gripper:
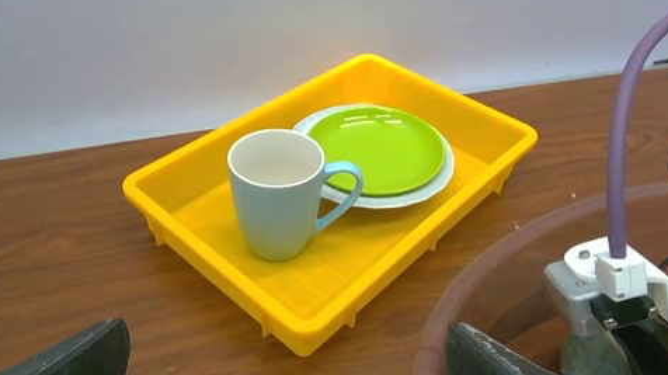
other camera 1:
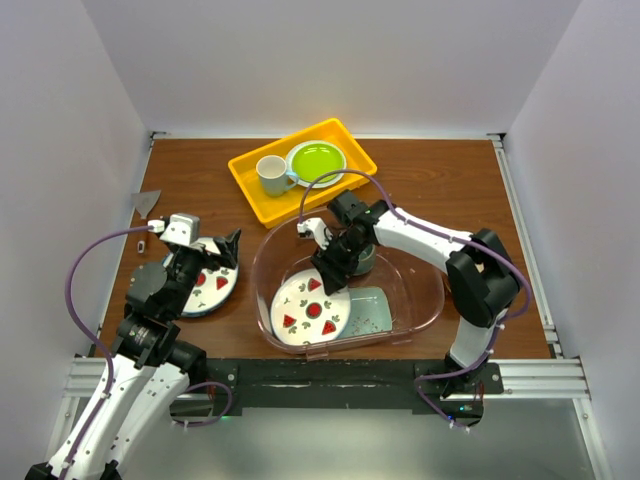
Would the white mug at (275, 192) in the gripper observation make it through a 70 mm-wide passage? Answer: nope
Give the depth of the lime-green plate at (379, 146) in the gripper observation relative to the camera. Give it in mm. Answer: 599 mm
